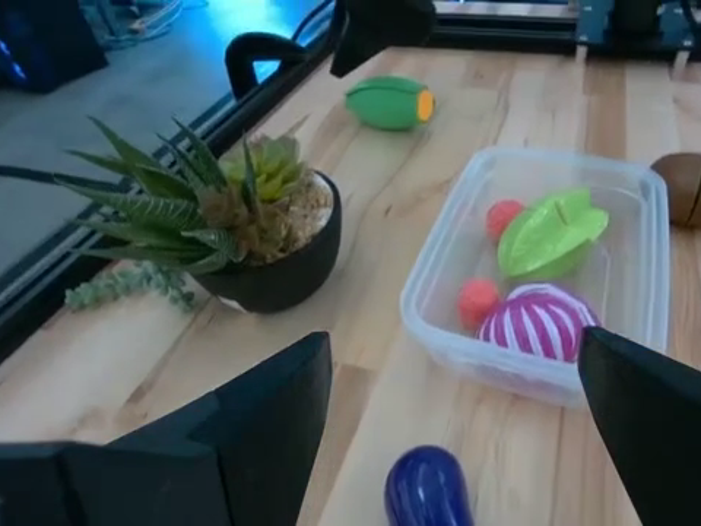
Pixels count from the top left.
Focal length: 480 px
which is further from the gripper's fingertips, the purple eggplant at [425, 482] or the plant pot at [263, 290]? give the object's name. The plant pot
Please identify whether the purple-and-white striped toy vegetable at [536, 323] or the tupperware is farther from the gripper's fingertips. The tupperware
